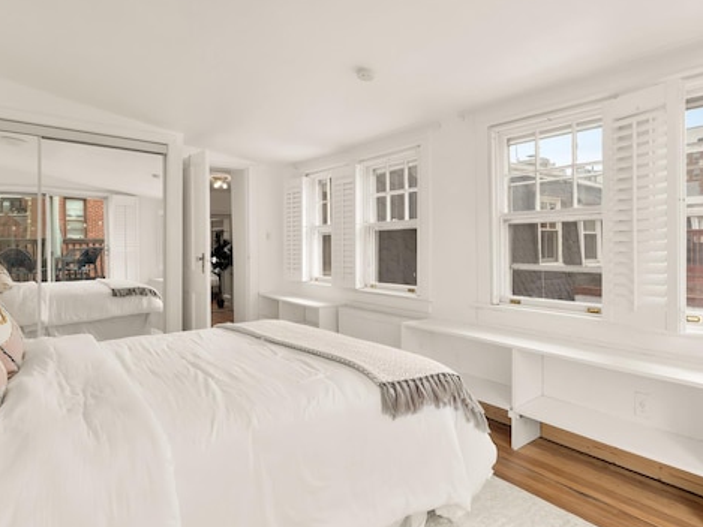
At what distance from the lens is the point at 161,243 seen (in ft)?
14.7

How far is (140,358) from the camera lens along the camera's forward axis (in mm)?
2316

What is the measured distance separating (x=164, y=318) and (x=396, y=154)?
264 centimetres

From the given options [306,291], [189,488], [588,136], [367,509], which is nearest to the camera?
[189,488]

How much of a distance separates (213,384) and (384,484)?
0.75 metres

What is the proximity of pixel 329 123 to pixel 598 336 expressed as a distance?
2732 millimetres

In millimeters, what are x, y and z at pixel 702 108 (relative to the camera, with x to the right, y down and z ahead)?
(1910, -844, 2343)

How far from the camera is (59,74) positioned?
3.56m

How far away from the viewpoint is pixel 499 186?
3364mm

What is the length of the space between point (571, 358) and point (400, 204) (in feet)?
7.45

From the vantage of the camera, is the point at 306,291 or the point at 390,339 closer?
the point at 390,339

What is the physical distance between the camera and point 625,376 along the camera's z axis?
2646 mm

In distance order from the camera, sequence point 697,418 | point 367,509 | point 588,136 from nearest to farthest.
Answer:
point 367,509 → point 697,418 → point 588,136

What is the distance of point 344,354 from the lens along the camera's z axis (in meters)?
2.21

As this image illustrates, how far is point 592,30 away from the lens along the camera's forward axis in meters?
2.23

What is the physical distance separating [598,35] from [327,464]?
2.39 m

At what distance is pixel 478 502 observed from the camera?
224 centimetres

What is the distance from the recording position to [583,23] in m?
2.17

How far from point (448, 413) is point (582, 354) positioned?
1.10 m

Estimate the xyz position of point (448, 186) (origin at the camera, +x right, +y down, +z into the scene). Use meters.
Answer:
(0.80, -0.63, 3.69)

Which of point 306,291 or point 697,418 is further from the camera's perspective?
point 306,291

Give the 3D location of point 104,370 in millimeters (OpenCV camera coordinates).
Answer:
(-951, 413, 1910)

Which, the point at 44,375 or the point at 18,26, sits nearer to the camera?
the point at 44,375
